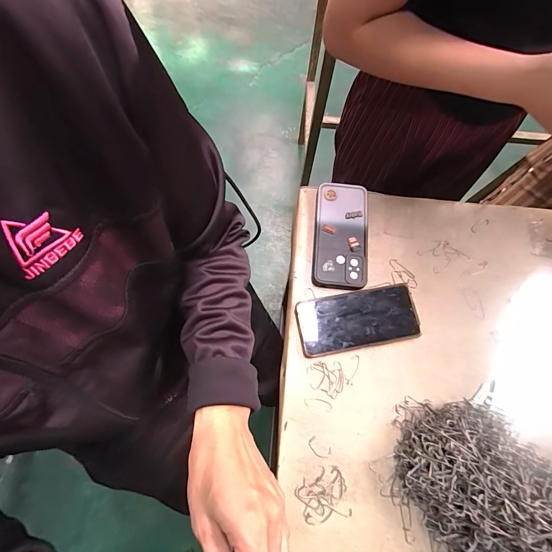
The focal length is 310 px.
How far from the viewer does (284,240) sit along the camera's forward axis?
52.18 inches

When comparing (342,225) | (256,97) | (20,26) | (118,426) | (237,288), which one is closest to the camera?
(20,26)

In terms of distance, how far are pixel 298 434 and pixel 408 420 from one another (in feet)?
0.477

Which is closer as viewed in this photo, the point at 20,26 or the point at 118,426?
the point at 20,26

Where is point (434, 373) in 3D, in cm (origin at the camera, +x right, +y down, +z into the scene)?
(21.8, 13.4, 42.4)

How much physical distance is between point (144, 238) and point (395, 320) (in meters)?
0.355

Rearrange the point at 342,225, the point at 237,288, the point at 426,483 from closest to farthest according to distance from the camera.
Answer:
the point at 237,288 < the point at 426,483 < the point at 342,225

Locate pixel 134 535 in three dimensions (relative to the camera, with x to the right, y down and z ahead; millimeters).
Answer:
(-456, 835, 992)

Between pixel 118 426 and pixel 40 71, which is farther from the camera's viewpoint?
pixel 118 426

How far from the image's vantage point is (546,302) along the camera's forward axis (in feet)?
1.527

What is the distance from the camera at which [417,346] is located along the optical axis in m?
0.436

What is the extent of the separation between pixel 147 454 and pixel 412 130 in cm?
65.7

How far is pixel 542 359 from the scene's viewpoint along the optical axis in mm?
438

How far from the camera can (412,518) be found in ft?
1.222

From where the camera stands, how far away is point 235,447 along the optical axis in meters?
0.236

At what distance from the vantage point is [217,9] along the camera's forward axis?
168.2 centimetres

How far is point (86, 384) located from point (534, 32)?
2.100 ft

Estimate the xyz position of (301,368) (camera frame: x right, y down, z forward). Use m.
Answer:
(0.035, 0.127, 0.423)

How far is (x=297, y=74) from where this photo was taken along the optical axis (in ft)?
5.200

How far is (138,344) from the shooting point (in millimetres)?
240

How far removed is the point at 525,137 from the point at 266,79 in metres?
1.178

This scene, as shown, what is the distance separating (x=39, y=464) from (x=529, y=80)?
153.5 cm

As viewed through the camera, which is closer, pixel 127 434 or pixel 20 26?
pixel 20 26
